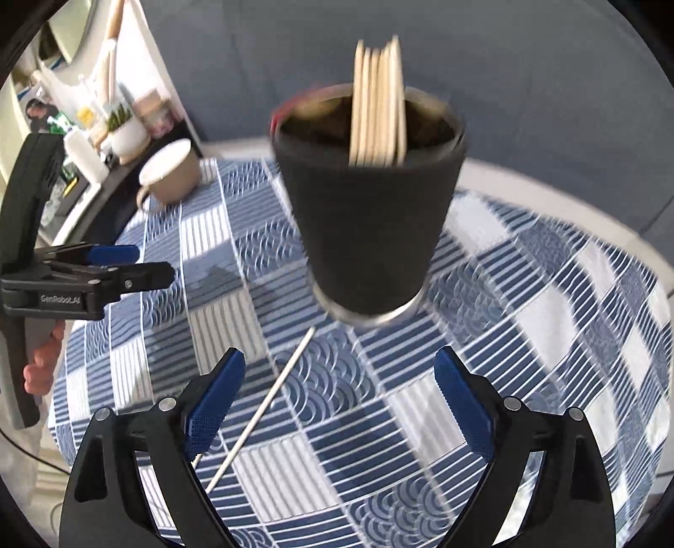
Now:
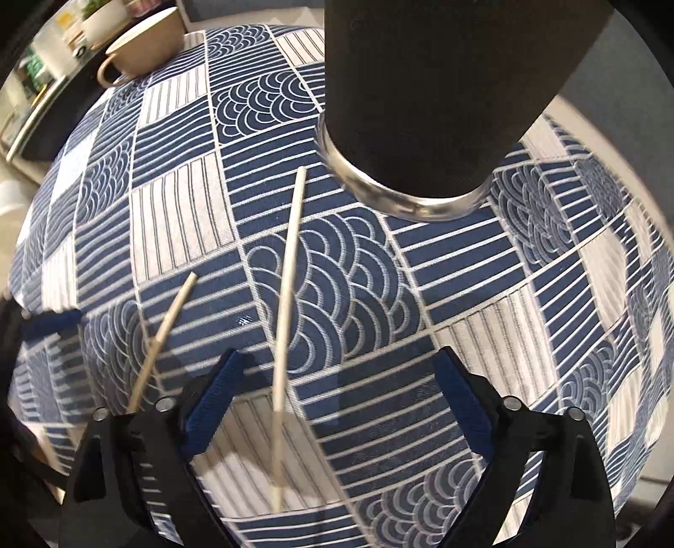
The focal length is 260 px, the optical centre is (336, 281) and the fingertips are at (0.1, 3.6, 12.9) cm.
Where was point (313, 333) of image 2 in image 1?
[314, 402]
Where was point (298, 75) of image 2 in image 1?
[292, 221]
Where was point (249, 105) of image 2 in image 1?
[262, 250]
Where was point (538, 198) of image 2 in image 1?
[471, 289]
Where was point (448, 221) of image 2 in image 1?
[394, 326]
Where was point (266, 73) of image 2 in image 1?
[269, 218]
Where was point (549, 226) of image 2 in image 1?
[480, 309]
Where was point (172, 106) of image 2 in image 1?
[205, 242]
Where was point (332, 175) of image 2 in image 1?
[320, 305]
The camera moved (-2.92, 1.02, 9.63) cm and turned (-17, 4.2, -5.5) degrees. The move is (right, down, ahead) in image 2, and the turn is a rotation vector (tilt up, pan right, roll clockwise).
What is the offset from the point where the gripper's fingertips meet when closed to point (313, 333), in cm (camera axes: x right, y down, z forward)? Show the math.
In image 1: (314, 402)
Lens distortion: too large to triangulate
Depth by eye ≈ 12.2 cm
Right of the camera = (x - centre x) * depth / focal length = (313 - 336) * 12.2 / 260 = -1.1 cm
Down from the camera = (y - centre y) * depth / focal length = (333 - 281) * 12.2 / 260 = 2.4 cm
Offset = (right, down, depth) - fingertips = (-1.1, 2.4, 12.2) - (0.1, 3.6, 12.9) = (-1.2, -1.2, -0.7) cm
Between the fingers? maybe
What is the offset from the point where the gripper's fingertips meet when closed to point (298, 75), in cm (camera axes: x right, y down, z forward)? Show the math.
In image 1: (292, 221)
Lens distortion: too large to triangulate
Depth by eye ≈ 16.0 cm
Right of the camera ≈ -3.0 cm
Down from the camera ≈ -16.6 cm
Offset = (right, down, depth) - fingertips = (-3.0, -16.6, 16.0) - (0.1, 3.6, 12.9) = (-3.1, -20.2, 3.1) cm
Between the fingers? no
